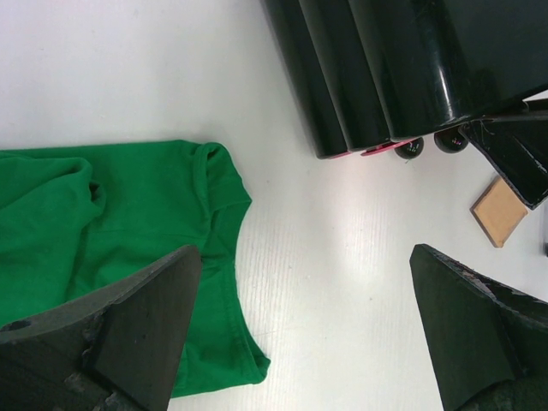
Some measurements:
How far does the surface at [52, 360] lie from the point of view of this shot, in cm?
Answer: 6.7 cm.
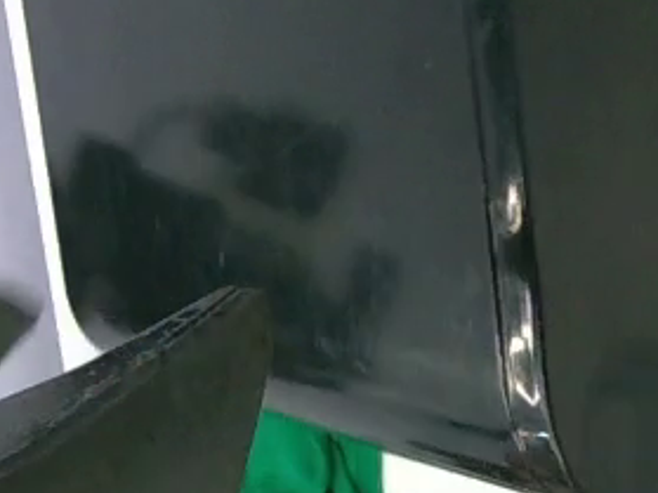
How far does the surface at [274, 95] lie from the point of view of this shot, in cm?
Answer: 21.2 cm.
